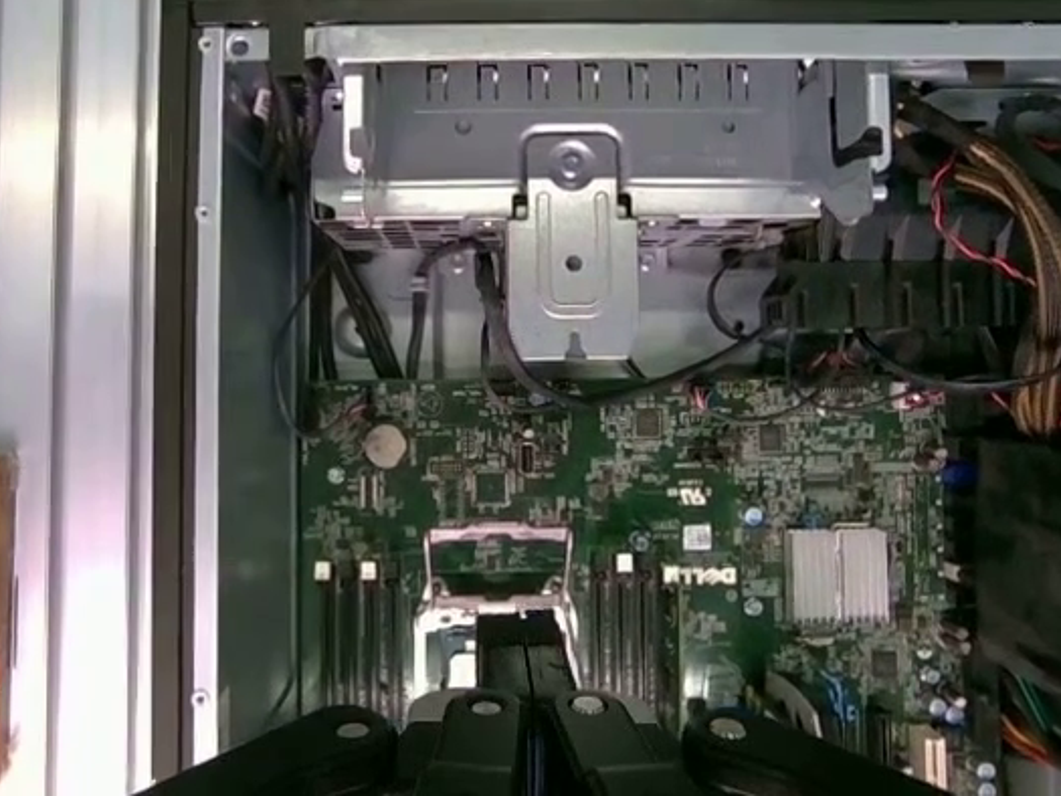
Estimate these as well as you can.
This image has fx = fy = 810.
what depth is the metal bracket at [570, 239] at It's 29.9cm away.
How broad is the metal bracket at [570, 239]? Looks like 4.7cm.
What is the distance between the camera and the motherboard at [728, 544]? Close to 37.4cm.
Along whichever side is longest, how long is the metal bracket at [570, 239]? That's around 8.7cm.
